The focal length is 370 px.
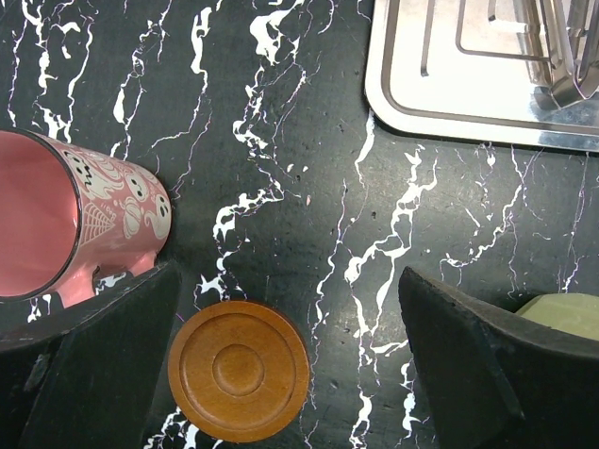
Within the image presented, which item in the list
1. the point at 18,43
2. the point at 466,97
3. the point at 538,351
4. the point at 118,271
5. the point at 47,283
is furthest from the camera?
the point at 18,43

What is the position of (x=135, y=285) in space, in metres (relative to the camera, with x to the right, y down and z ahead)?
(-0.052, 0.019, 0.114)

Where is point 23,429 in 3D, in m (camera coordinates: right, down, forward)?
(-0.050, 0.037, 0.065)

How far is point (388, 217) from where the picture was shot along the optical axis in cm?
28.2

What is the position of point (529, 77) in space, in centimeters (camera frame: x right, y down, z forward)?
(17.0, -10.8, 27.4)

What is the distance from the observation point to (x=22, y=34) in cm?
29.6

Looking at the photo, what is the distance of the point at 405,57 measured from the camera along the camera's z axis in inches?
10.94

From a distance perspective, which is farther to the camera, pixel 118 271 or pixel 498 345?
pixel 118 271

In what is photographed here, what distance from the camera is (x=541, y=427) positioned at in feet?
0.224

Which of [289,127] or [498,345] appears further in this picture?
[289,127]

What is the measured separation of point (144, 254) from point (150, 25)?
0.183 m

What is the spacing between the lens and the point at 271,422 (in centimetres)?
27.7

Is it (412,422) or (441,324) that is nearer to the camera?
(441,324)

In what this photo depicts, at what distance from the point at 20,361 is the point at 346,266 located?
23.8 cm

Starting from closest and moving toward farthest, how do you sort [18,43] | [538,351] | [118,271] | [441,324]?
[538,351]
[441,324]
[118,271]
[18,43]

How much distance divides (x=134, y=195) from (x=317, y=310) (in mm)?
155

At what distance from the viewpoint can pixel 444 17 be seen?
27.7 cm

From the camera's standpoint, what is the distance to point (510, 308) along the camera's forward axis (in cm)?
27.7

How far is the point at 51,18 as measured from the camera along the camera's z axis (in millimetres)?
295

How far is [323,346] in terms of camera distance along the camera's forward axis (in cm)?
28.5

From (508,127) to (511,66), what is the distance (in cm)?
4.7

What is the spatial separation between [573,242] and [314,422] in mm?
237

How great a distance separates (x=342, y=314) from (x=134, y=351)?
19.9 centimetres
